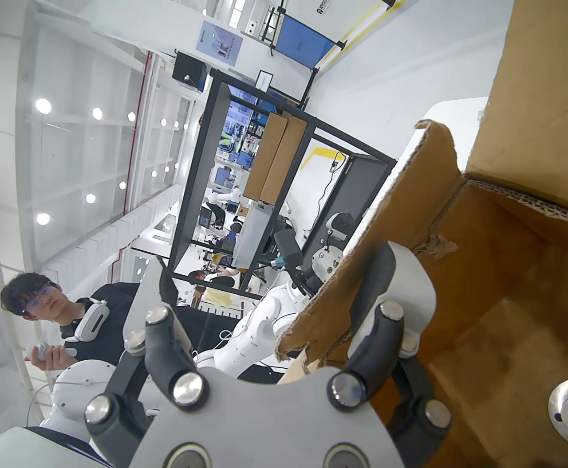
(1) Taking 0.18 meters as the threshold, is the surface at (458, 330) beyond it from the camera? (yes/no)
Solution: yes
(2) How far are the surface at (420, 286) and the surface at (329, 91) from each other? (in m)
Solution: 3.61 meters
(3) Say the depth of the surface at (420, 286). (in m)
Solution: 0.08 meters
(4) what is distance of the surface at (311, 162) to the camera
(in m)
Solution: 2.59 meters
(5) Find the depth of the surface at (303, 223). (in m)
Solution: 2.20 meters
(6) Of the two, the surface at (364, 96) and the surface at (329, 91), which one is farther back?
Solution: the surface at (329, 91)
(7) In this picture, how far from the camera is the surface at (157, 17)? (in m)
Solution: 2.67 meters
